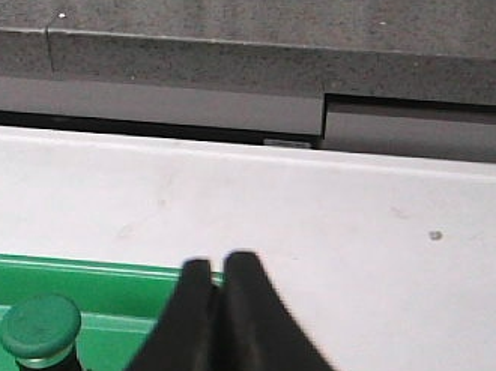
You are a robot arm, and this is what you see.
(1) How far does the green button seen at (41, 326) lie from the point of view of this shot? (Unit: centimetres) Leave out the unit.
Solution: 35.9
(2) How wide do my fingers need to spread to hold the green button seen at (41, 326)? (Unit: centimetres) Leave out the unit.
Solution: 3.8
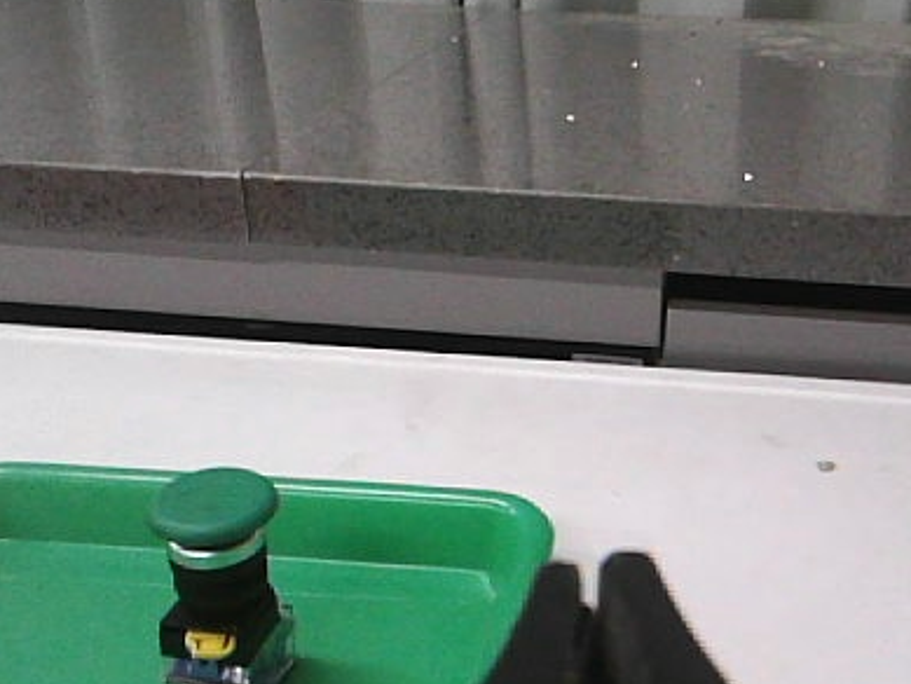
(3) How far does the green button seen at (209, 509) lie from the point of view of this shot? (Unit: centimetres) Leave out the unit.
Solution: 35.5
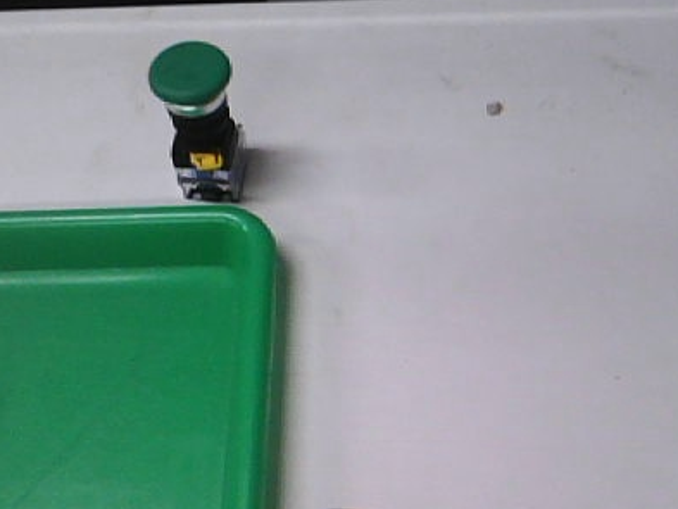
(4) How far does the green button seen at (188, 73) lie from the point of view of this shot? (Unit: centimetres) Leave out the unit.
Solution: 39.2
